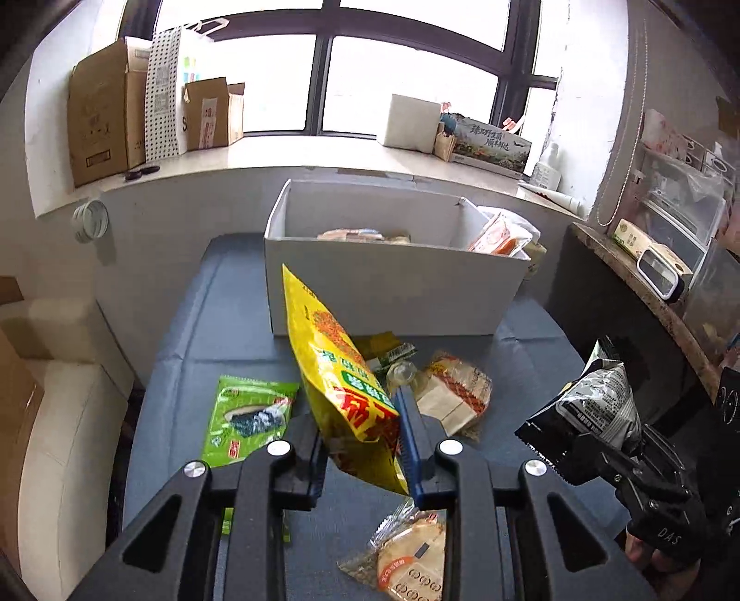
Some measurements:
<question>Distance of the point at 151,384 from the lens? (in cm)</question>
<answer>23.1 centimetres</answer>
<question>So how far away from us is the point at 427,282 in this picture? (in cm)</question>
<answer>28.3 centimetres</answer>
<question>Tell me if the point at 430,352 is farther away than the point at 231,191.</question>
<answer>No</answer>
